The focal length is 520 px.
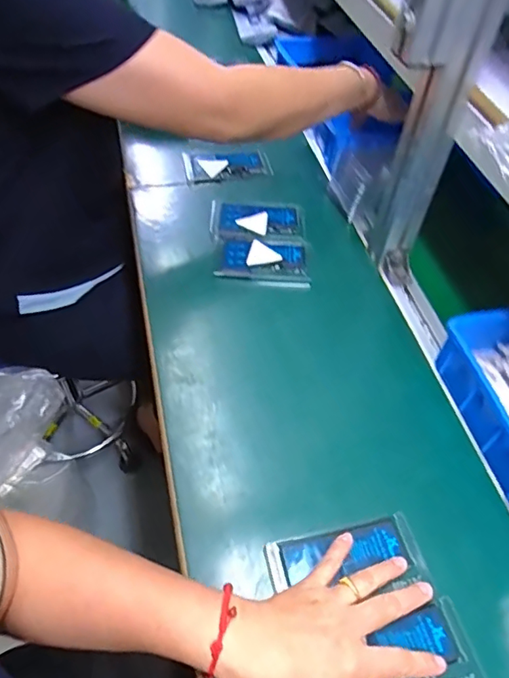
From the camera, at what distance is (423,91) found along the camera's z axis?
1.647 ft

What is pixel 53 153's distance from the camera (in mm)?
627

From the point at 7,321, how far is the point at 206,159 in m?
0.377

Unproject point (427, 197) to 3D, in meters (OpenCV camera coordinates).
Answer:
(0.197, -0.160, 0.585)

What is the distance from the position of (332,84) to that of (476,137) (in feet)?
1.043

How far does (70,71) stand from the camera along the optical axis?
0.516 meters

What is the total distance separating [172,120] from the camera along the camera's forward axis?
1.908 feet

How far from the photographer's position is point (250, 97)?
574 mm

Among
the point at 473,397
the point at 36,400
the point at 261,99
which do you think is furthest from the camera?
the point at 36,400

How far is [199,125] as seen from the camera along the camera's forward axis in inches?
23.18

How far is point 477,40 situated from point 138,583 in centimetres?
52.9

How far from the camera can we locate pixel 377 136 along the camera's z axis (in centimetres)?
75.6

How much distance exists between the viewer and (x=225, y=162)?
0.757 metres

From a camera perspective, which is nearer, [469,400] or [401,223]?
[469,400]

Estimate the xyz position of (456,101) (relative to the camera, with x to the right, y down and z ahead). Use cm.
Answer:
(19.5, -22.9, 49.7)

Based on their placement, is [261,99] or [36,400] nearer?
[261,99]

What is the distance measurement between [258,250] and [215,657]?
1.475 ft

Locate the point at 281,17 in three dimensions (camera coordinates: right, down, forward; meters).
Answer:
(0.051, -0.617, 0.990)

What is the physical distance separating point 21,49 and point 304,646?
1.925 feet

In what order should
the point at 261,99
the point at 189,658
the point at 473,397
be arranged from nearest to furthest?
the point at 189,658 → the point at 473,397 → the point at 261,99

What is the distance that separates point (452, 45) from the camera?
17.89 inches

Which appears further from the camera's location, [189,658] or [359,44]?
[359,44]

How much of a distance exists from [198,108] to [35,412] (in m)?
0.537
